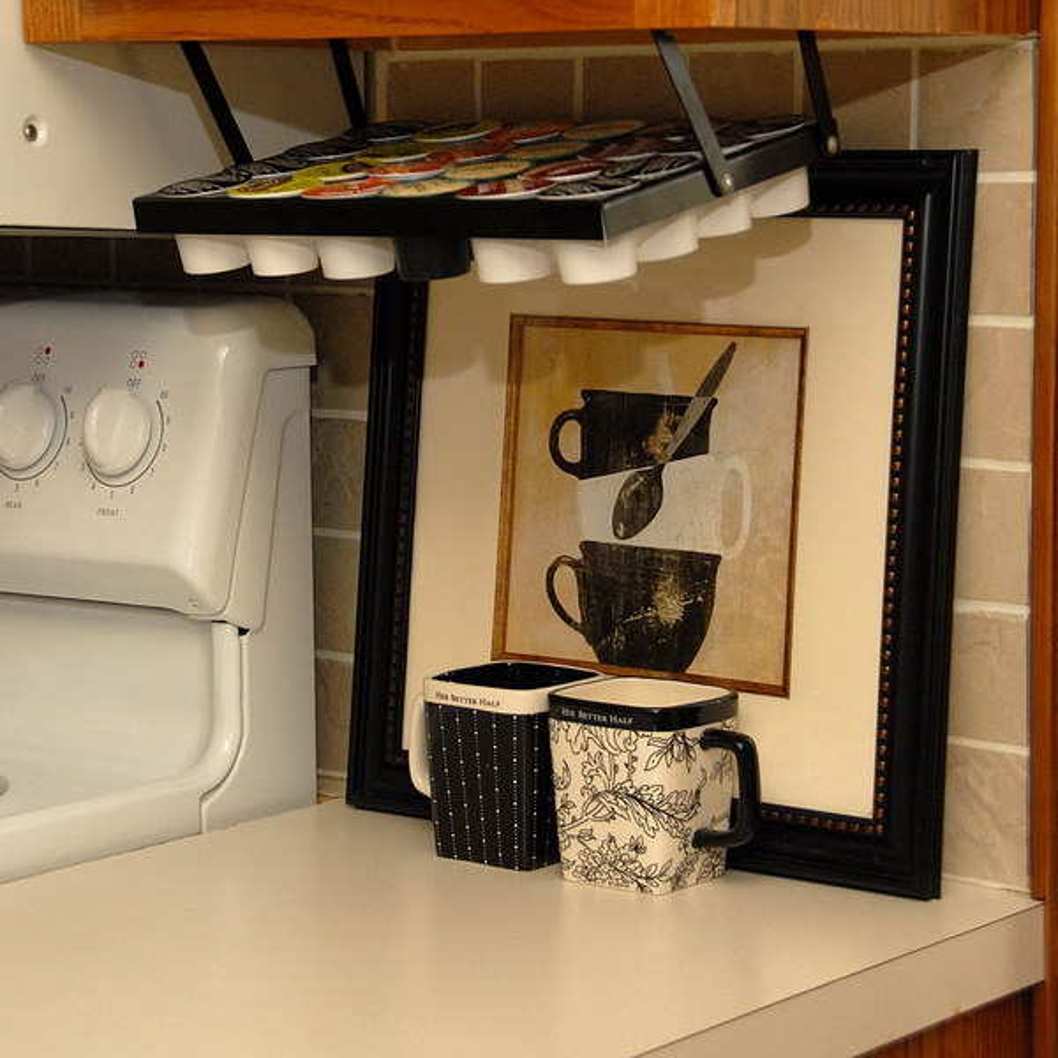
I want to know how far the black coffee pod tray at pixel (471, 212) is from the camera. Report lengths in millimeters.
Around 1545 millimeters.

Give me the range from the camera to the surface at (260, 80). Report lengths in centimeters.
I'd say 181.5 centimeters.

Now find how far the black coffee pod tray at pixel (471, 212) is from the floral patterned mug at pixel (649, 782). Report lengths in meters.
Looks like 0.353 meters.

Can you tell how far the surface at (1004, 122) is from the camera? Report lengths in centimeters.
Its depth is about 166.4 centimeters.

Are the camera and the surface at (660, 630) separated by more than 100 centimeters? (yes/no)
yes

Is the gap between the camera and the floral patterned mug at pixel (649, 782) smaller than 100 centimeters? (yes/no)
no

